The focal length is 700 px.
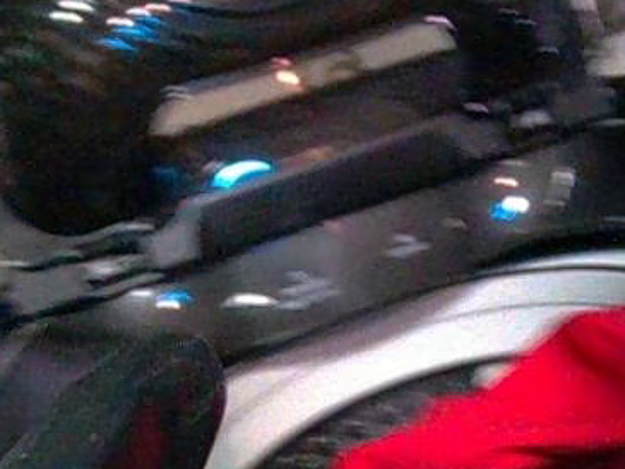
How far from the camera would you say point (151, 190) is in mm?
490

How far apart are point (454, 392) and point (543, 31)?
28.5cm

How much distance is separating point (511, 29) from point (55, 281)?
14.35 inches

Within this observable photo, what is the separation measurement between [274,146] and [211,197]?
56 millimetres

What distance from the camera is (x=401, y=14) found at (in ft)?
1.624

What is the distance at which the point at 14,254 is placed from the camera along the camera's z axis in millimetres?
481

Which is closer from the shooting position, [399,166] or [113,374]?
[113,374]

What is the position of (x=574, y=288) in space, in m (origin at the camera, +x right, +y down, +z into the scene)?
(0.206, 0.042, 0.531)

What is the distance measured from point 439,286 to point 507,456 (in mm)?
291

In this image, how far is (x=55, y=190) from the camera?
480 millimetres

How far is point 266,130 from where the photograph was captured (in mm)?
495

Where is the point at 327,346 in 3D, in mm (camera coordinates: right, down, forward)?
(12, 85, 525)

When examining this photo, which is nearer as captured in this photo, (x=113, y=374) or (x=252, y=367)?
(x=113, y=374)

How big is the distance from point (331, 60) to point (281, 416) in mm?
265

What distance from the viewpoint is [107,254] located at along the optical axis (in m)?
0.489

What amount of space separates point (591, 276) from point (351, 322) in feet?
0.629

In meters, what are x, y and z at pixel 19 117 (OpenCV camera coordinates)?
(-0.184, -0.073, 0.471)

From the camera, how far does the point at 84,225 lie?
48.7 centimetres

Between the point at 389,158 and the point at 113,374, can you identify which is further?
the point at 389,158

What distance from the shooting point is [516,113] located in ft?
1.696

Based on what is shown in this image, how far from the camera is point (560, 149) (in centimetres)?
51.2
